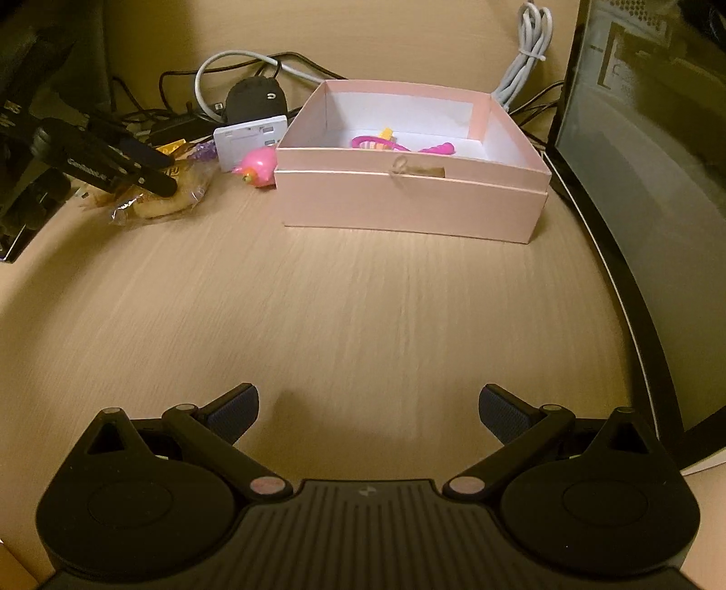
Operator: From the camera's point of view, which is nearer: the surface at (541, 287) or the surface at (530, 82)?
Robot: The surface at (541, 287) sits closer.
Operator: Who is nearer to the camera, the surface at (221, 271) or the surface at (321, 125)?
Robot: That's the surface at (221, 271).
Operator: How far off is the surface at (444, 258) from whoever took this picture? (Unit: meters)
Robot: The depth is 0.239 m.
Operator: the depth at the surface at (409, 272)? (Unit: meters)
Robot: Looks like 0.229 m.
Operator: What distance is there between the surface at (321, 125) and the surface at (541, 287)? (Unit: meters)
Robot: 0.267 m
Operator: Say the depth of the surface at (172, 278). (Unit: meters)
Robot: It's 0.224 m away.
